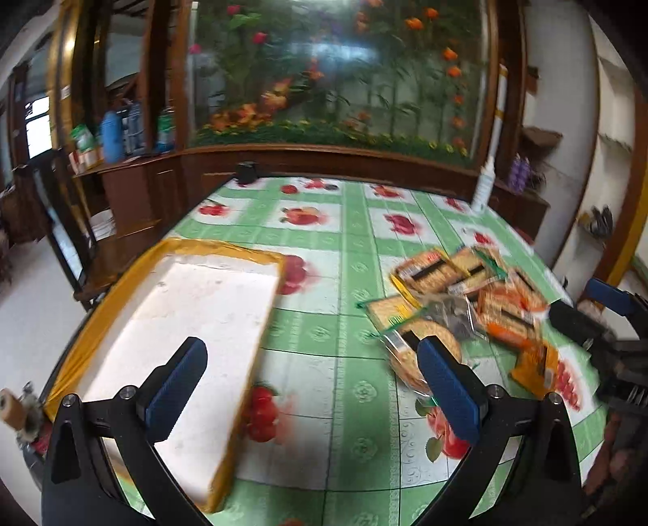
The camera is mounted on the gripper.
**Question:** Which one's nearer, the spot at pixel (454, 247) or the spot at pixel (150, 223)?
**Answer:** spot at pixel (454, 247)

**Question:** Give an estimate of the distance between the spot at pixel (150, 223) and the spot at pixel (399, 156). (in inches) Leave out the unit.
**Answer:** 52.8

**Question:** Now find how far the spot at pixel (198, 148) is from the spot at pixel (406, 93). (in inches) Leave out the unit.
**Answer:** 48.2

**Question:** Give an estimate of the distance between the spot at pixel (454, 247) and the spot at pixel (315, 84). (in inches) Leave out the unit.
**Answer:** 44.9

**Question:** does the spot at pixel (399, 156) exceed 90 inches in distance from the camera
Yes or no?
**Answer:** No.

